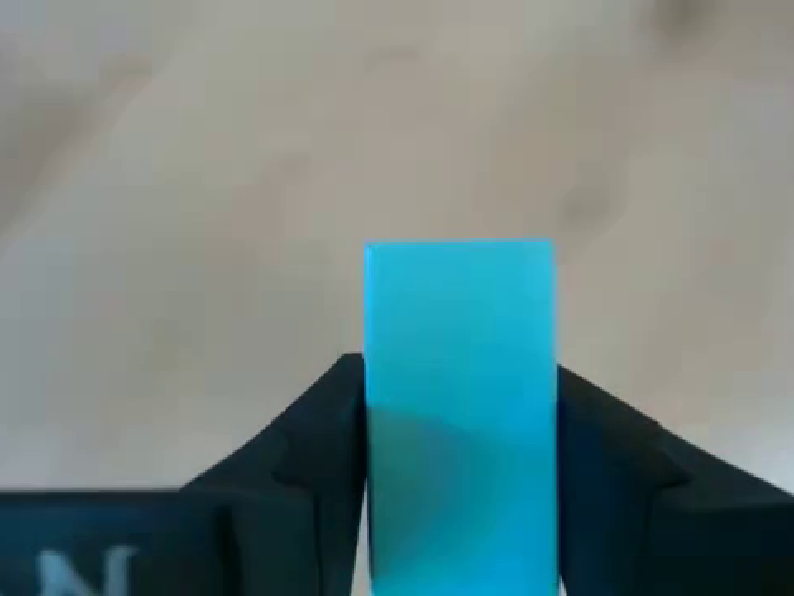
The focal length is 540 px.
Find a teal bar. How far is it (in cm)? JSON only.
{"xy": [459, 295], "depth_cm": 8.4}
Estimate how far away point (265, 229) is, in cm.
15.2
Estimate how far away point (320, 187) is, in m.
0.158
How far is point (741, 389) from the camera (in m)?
0.232
